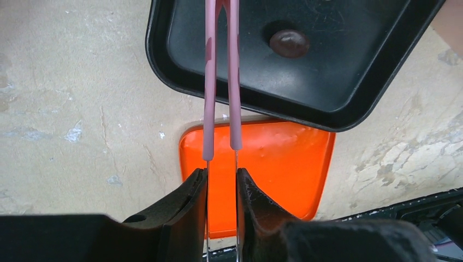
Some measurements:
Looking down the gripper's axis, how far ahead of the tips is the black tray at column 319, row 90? 13.0 centimetres
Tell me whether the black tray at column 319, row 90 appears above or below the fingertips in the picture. above
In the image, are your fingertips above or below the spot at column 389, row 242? above
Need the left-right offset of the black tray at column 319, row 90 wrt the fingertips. 10.2 centimetres right
